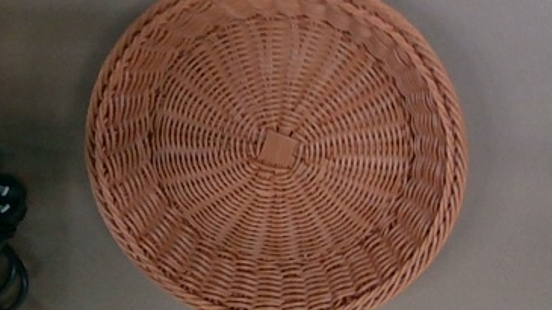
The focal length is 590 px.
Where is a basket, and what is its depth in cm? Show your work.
Location: (277, 136)
Opposite edges: (86, 148), (466, 148)
Apparent span = 466 - 86 = 380 px
Physical span ≈ 29.0 cm
Depth = focal length · physical span / apparent span = 590 · 29.0 / 380 = 45.0 cm
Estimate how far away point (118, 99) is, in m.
0.448
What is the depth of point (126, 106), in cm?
45.7
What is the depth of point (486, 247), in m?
0.520
